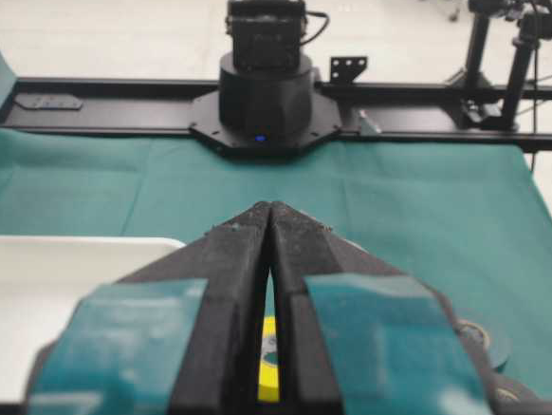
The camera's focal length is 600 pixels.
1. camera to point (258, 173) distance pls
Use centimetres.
~74.8 cm
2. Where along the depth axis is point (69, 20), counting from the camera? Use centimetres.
~349.1 cm
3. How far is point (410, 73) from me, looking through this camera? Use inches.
~111.5 in
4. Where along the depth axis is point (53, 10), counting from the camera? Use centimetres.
~363.0 cm
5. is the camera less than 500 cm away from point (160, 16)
yes
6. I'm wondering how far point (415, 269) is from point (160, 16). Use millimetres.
~3710 mm
